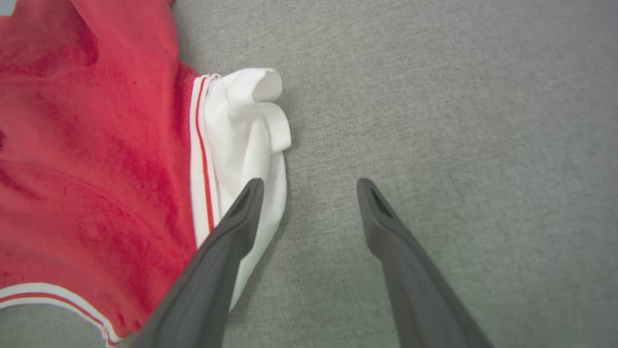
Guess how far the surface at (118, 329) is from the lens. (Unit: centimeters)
13.5 cm
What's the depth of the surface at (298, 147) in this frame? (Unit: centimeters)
14.9 cm
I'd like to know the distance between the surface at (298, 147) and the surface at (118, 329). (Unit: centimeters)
15.6 cm
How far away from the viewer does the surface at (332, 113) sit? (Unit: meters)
0.151 m
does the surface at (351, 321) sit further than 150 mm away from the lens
no
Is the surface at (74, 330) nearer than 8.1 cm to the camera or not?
no
